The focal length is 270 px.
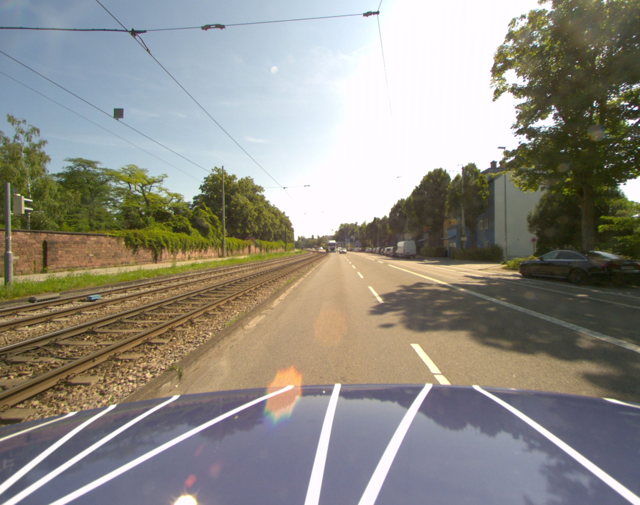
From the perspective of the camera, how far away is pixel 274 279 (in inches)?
532

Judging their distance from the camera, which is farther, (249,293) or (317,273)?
(317,273)

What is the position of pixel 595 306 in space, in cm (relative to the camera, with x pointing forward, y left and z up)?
(686, -758, -147)

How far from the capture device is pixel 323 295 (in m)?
9.25

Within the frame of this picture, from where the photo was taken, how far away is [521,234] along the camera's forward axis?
95.4ft

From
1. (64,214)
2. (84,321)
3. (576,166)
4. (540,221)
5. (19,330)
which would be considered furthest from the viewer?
(64,214)

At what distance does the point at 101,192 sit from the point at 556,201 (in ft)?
263

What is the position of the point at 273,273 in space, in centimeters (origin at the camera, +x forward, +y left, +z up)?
(1787, 293, -138)

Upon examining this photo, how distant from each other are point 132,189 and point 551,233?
57.6 metres

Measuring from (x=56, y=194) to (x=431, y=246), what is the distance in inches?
1788

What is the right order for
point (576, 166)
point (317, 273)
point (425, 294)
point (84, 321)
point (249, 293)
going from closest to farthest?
point (84, 321), point (425, 294), point (249, 293), point (576, 166), point (317, 273)

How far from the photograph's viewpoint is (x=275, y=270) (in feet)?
64.0

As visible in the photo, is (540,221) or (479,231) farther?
(479,231)

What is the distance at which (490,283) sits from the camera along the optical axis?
36.4 feet

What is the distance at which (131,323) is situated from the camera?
648 centimetres

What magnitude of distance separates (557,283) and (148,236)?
25473 mm

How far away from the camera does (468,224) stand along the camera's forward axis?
30343mm

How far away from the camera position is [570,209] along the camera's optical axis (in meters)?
17.8

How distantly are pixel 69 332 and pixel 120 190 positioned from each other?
42587 mm

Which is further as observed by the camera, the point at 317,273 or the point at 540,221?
the point at 540,221

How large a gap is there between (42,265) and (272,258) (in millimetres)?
22038

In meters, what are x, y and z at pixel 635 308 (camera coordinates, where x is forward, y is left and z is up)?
(6.68, -8.53, -1.52)

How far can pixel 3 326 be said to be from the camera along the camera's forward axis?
257 inches
